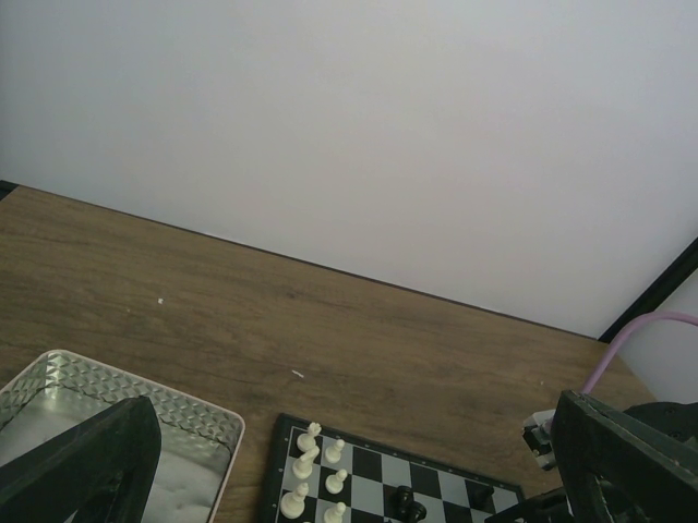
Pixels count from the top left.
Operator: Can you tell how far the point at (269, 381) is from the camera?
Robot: Maybe 468 millimeters.
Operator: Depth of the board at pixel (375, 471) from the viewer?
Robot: Close to 411 millimeters.
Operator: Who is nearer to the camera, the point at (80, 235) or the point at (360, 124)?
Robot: It looks like the point at (80, 235) is nearer.
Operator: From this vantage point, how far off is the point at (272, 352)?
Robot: 505 millimeters from the camera.
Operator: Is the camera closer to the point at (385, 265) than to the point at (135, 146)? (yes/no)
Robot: No.
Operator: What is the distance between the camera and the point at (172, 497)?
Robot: Roughly 333 millimeters.
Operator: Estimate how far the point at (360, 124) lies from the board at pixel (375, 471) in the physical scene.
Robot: 450 millimeters or so.
